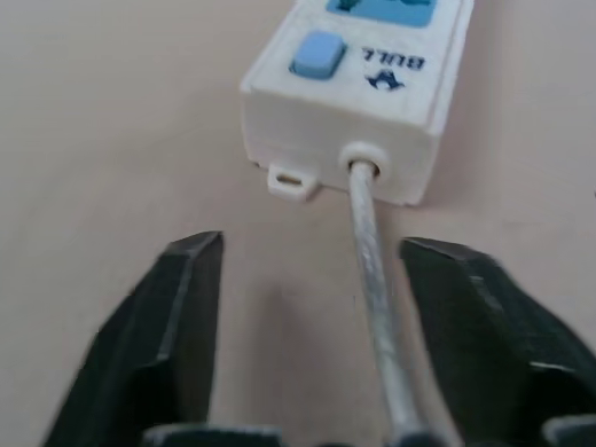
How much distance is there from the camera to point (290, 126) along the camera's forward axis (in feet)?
0.434

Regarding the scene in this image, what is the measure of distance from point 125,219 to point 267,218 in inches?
1.82

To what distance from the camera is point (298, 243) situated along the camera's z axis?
0.460ft

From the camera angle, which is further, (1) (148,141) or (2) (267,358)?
(1) (148,141)

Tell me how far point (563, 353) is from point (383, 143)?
0.245 ft

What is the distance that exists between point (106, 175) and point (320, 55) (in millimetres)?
84

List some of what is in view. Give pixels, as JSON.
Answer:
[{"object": "thin cord", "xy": [375, 284]}]

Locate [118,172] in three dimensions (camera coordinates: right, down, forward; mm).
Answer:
(-63, -18, 156)

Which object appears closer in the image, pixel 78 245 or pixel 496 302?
pixel 496 302

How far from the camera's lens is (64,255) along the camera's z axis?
0.451ft

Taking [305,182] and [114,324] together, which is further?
[305,182]

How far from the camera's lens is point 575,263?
0.456ft

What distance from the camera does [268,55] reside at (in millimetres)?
133

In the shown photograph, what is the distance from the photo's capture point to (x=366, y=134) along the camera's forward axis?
12.7cm

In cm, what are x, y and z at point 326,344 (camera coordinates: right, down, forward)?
(0.7, 3.1, 11.8)

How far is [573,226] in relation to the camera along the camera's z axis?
0.481 ft

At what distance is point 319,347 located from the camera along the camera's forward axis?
4.60 inches

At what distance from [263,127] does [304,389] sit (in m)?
0.074
